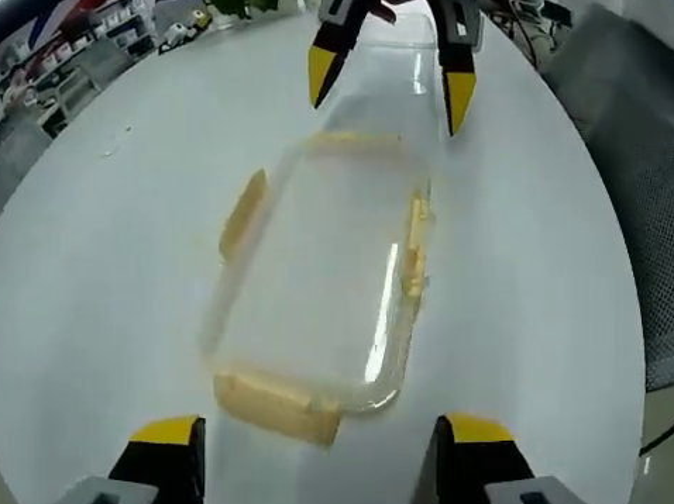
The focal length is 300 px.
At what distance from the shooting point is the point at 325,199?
0.636 ft

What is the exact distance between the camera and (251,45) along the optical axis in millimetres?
465

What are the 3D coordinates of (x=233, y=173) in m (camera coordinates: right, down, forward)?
(-0.083, -0.064, 0.226)

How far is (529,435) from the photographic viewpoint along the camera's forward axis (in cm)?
10.0

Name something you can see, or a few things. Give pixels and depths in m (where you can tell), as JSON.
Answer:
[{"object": "white round table", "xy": [102, 263], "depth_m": 0.200}, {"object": "clear rectangular plastic food container", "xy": [320, 271]}, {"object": "near-end latch", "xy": [275, 407], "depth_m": 0.126}]

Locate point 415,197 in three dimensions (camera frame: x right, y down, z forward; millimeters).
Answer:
(50, -35, 185)

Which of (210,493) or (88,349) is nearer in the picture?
(210,493)

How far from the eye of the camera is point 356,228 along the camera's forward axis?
17.7cm

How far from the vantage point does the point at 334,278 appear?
0.16m

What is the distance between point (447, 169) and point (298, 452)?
0.648 feet

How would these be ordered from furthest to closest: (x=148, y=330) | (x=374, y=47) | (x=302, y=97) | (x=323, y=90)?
(x=374, y=47) > (x=302, y=97) > (x=323, y=90) > (x=148, y=330)

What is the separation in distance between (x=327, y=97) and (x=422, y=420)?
0.934ft

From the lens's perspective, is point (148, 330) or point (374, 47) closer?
point (148, 330)

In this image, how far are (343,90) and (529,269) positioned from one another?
245mm

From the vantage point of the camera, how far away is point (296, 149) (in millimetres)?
229

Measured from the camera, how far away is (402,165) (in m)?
0.20

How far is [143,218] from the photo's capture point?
0.22m

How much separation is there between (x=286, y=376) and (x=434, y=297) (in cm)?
8.5
